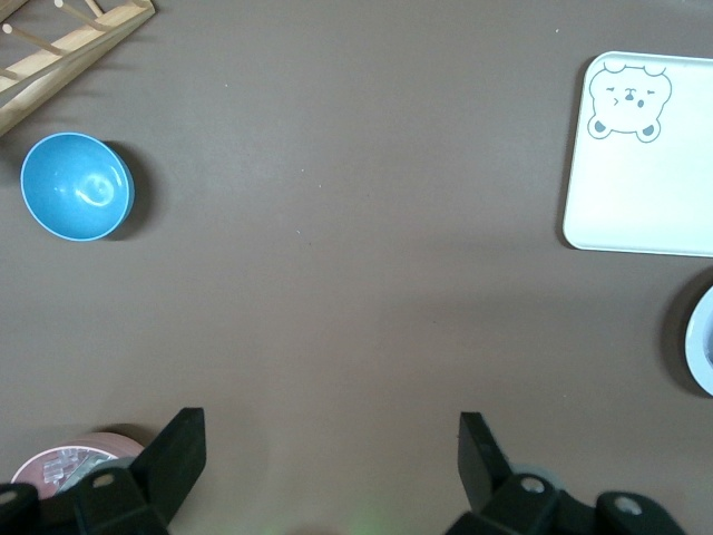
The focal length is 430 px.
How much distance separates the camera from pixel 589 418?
67.8 centimetres

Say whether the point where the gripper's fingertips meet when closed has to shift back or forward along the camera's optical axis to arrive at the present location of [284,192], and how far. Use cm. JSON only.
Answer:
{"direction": "forward", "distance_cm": 43.7}

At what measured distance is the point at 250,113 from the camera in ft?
1.906

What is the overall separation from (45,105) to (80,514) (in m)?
0.656

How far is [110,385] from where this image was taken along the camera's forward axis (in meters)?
0.642

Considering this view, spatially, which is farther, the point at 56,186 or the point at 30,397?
the point at 30,397

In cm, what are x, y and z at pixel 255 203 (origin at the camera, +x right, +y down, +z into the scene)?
(-14.6, -9.6, 60.2)

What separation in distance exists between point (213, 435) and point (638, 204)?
72.0 cm

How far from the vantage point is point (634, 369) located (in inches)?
26.24

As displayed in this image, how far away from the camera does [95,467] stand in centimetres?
60.9

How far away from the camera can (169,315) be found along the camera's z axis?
0.626 metres

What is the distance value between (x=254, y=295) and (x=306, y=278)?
0.080 metres

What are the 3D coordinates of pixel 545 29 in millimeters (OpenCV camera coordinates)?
(249, -326, 574)

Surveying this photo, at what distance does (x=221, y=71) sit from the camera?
1.872 ft

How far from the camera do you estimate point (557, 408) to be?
0.673m

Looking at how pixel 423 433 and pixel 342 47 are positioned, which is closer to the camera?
pixel 342 47

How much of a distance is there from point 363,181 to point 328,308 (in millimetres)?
189

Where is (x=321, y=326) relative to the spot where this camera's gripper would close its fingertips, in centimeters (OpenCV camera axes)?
(-4.7, 1.7, 47.2)

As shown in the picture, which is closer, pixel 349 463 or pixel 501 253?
pixel 501 253

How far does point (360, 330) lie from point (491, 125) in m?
0.344

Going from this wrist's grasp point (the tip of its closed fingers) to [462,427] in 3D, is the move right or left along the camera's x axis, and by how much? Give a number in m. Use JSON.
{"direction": "right", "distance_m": 0.045}

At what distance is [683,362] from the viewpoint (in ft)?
2.190

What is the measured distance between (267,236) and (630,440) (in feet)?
2.144

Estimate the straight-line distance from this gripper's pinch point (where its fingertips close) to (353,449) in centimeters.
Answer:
55.3

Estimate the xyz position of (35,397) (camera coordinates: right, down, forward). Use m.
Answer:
(-0.487, 0.187, 0.641)
